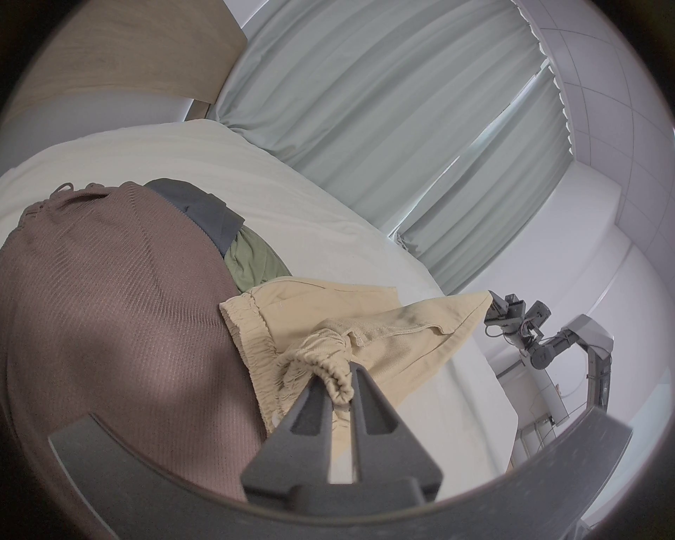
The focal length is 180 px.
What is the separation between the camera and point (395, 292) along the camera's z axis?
1.729 ft

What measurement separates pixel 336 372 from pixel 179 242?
0.175m

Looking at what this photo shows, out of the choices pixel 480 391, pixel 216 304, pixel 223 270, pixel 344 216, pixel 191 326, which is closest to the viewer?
pixel 191 326

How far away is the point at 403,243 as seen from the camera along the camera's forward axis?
1479 millimetres

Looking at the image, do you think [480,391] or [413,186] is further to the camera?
[413,186]

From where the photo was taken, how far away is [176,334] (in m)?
0.097

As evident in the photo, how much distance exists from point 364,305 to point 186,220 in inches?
12.16

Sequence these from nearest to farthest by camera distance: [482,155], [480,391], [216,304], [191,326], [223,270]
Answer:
[191,326], [216,304], [223,270], [480,391], [482,155]

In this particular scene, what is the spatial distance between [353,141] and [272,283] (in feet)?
3.545

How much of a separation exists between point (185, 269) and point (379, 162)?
1.196 metres

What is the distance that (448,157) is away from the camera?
40.47 inches

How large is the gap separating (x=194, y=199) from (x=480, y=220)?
6.551 ft

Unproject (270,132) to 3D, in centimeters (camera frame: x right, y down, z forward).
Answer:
(-36.3, -75.3, 81.7)

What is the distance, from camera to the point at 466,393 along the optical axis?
0.390 m

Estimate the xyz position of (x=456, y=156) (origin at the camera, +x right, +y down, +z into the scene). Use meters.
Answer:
(0.854, -0.810, 1.025)

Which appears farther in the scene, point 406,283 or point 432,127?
point 432,127

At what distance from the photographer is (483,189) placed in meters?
1.183

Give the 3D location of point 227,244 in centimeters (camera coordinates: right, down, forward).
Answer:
(-12.5, -2.9, 18.8)

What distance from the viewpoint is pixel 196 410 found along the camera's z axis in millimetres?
78

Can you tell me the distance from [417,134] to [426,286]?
94.6 cm

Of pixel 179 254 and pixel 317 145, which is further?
pixel 317 145

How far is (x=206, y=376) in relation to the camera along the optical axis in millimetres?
100

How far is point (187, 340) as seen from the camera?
0.337ft
